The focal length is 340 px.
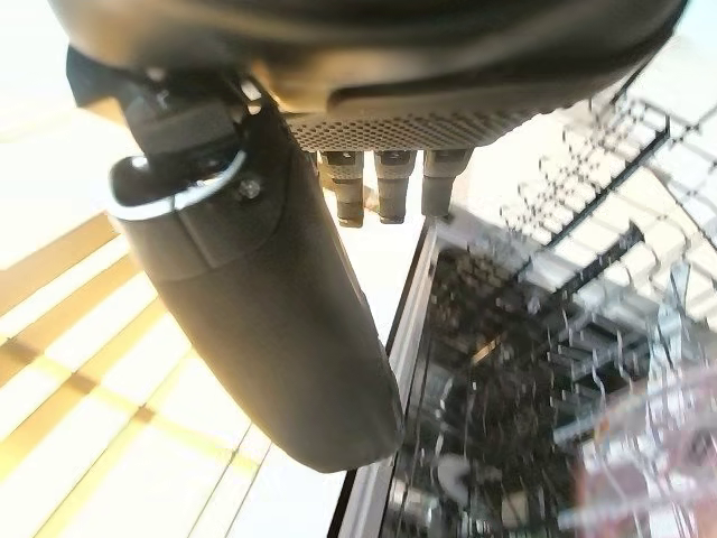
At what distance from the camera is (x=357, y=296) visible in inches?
2.92

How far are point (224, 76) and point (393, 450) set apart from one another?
0.095m

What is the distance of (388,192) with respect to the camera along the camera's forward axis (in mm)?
161

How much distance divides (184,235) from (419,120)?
4.6 cm

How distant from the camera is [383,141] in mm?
78

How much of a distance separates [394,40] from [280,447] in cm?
8.7

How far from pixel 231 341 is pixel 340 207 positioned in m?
0.111

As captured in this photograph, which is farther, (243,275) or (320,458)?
(320,458)

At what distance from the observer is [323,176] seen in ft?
0.444

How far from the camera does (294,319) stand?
0.063 meters

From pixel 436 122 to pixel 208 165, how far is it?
0.042m

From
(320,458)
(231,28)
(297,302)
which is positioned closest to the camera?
(231,28)

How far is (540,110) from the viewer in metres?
0.060

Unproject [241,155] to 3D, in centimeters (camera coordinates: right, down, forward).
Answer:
(-1.7, -1.8, 5.0)

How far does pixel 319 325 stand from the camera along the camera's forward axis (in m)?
0.066

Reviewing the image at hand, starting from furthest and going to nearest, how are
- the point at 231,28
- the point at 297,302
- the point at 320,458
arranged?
the point at 320,458
the point at 297,302
the point at 231,28

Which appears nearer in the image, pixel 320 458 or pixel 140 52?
pixel 140 52

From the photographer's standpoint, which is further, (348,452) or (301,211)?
(348,452)

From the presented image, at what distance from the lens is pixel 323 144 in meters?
0.081

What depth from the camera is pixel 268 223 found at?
5.3cm

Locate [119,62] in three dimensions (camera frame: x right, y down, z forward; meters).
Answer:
(-0.031, -0.028, 0.044)

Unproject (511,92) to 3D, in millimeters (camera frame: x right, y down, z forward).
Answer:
(24, -29, 53)
